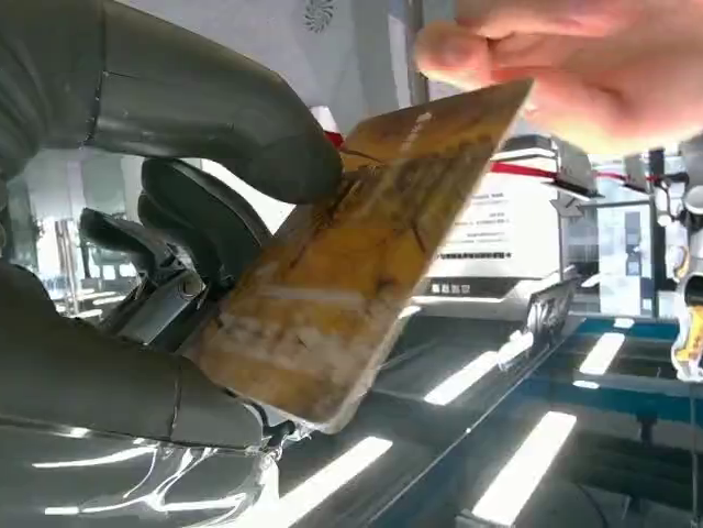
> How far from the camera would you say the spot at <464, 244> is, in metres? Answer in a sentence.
The spot at <464, 244> has a depth from the camera of 6.70 m.
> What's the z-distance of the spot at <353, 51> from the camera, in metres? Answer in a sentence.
From the lens, the spot at <353, 51> is about 1.20 m away.
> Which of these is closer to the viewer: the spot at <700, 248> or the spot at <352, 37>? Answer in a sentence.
In the comparison between the spot at <700, 248> and the spot at <352, 37>, the closer to the camera is the spot at <352, 37>.
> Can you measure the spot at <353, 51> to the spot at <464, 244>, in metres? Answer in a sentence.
The distance of the spot at <353, 51> from the spot at <464, 244> is about 5.72 m.
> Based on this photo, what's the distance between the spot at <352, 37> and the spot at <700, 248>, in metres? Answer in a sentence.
In the real scene, the spot at <352, 37> and the spot at <700, 248> are separated by 1.16 m, point to point.
